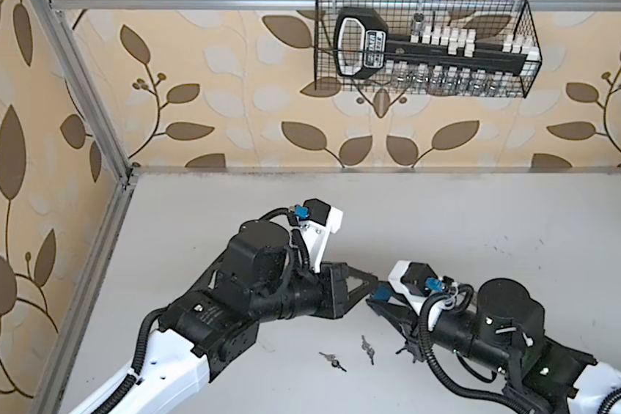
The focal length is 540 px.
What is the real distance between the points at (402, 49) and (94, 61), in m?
0.620
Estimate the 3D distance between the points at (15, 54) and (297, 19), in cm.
48.2
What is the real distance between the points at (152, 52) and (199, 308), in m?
0.676
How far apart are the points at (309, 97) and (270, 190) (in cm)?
22.7
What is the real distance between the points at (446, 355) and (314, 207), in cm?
42.9
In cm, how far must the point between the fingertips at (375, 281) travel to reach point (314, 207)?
13.8
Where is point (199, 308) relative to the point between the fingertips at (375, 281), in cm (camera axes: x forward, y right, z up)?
-17.1, -19.1, -0.9
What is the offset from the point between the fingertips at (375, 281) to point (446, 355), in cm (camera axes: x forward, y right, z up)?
21.9, 13.7, -15.2
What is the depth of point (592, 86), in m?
1.091
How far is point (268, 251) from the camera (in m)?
0.569
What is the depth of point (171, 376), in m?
0.498
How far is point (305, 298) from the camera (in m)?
0.637
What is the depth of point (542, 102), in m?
1.130
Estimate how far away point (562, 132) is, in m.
1.185
